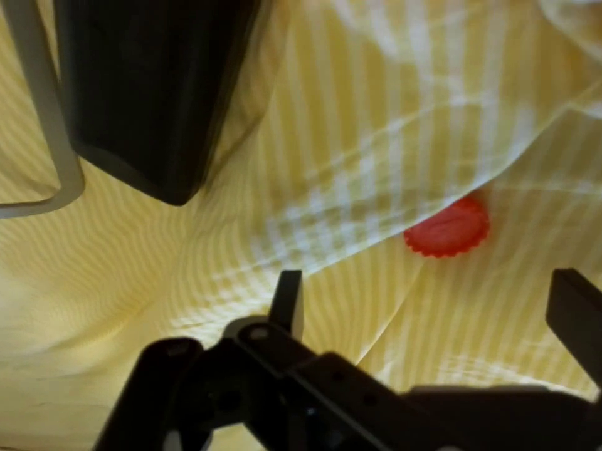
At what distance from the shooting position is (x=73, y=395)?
2.145 feet

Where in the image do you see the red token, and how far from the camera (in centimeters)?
(449, 230), 16.9 centimeters

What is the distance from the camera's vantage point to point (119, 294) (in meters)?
0.32

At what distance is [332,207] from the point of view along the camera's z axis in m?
0.14

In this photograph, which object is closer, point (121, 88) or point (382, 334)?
point (121, 88)

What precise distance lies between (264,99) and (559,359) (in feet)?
0.56

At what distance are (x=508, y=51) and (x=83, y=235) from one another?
24.7 centimetres

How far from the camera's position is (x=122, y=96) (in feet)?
0.50

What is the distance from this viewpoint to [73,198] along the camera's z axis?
0.25 m

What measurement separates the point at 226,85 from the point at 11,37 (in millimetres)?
81

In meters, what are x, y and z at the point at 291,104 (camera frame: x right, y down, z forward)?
(-0.002, -0.031, 0.117)

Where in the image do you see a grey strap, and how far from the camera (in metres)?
(60, 163), 0.225 metres

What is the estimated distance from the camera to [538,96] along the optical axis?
9.6 centimetres

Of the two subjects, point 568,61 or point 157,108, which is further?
point 157,108

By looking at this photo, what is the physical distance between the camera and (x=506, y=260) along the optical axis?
0.17m

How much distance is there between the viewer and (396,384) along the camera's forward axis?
0.27m

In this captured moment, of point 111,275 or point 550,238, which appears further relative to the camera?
point 111,275

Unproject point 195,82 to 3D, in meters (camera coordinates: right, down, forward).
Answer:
(-0.032, -0.043, 0.143)
